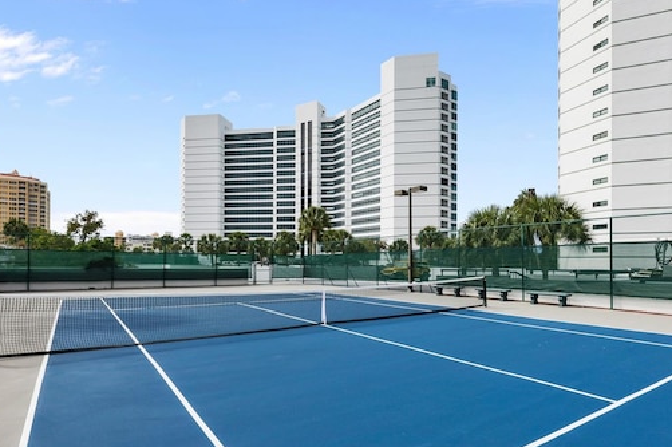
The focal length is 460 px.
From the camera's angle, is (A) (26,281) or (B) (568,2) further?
(B) (568,2)

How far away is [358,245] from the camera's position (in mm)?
58289

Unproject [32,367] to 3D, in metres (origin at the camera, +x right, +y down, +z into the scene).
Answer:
(-5.65, 2.70, 8.60)

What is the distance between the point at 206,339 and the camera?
11.5 m

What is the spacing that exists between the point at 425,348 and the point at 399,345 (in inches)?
23.9

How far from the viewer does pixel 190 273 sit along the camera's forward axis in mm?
32326

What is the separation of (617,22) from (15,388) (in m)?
71.5

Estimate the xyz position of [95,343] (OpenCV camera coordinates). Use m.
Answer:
(-5.74, 2.88, 11.02)

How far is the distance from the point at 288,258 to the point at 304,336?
28.5 m

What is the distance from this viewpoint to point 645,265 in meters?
16.4

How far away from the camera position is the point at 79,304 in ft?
65.0

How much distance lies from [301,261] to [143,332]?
87.0 ft

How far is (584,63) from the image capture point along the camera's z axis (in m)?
64.2

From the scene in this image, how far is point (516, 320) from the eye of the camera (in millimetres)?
14606

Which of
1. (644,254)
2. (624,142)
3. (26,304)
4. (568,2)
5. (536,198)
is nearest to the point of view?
(644,254)

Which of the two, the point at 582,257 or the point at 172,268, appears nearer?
the point at 582,257

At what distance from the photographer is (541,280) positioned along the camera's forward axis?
19.9m

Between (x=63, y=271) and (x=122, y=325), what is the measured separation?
17.9 m

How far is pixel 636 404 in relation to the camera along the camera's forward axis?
6183mm

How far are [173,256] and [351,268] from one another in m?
12.5

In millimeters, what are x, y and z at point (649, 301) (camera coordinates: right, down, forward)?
(11310, 2841, 16193)

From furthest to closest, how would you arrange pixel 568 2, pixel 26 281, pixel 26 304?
1. pixel 568 2
2. pixel 26 281
3. pixel 26 304
